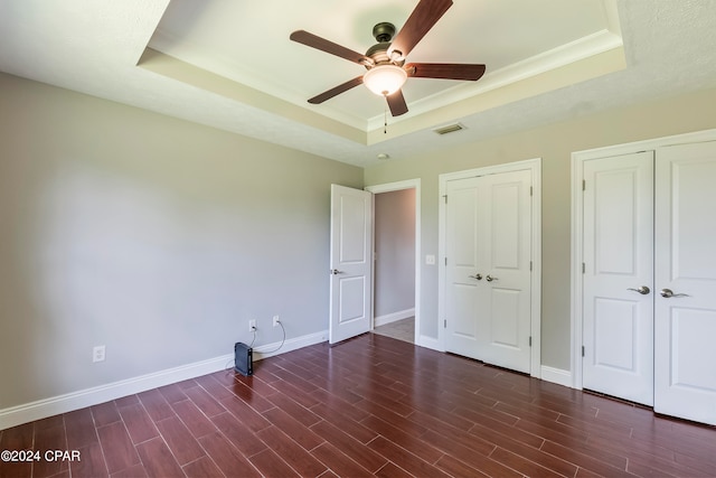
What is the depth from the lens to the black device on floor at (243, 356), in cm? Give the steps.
Edges: (243, 342), (244, 375)
Physical size across the line of sight ≈ 33.4 cm
Size in pixels = sqrt((244 - 243)^2 + (375 - 342)^2) = 33 px
Focal length ≈ 310 px
Distance from the camera = focal length * physical size / size in pixels = 310 * 33.4 / 33 = 313.8 cm
